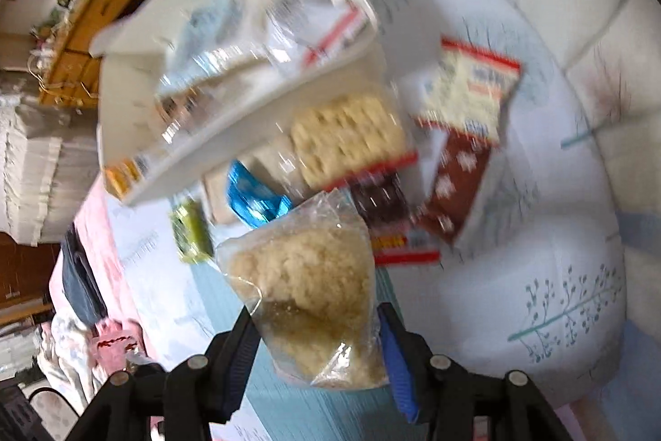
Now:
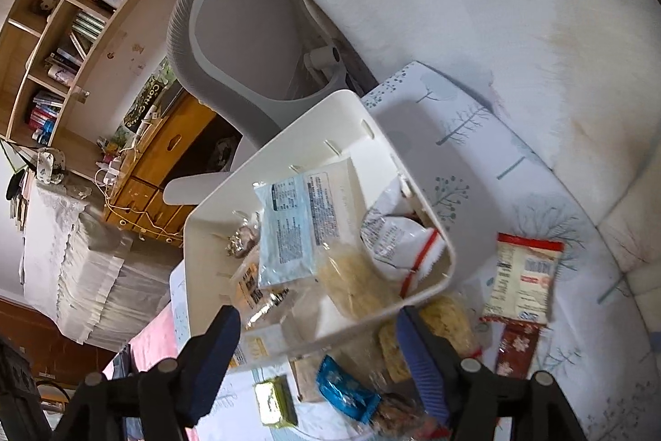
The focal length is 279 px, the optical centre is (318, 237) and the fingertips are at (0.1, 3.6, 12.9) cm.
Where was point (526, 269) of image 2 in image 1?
[475, 77]
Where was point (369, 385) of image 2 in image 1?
[281, 192]
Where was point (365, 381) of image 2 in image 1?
[279, 188]
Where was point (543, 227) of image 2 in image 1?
[498, 46]
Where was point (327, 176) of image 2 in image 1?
out of view
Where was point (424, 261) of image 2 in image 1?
[338, 40]
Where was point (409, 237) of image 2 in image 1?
[324, 16]
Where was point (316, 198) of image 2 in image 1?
[238, 11]
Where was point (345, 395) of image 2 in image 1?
[255, 201]
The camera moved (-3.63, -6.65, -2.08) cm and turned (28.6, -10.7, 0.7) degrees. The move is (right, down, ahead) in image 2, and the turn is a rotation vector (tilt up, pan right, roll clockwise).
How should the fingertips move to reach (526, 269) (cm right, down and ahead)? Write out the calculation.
Same point in image 1: (475, 77)
Lens distortion: too large to triangulate
Estimated depth ≈ 19.7 cm
Right of the camera ≈ 18.7 cm
Down from the camera ≈ 2.9 cm
Offset = (right, down, depth) − fingertips = (18.7, 2.9, 19.7) − (0.1, 3.6, 12.9) = (18.6, -0.7, 6.8) cm
Would closing now pinch that exact spot? no
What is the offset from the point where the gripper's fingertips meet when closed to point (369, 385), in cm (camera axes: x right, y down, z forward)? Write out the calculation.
Same point in image 1: (281, 192)
Lens distortion: too large to triangulate
Estimated depth ≈ 25.0 cm
Right of the camera ≈ 5.1 cm
Down from the camera ≈ 15.0 cm
Offset = (right, down, depth) − fingertips = (5.1, 15.0, 25.0) − (0.1, 3.6, 12.9) = (5.0, 11.4, 12.1) cm
Would closing now pinch that exact spot? no
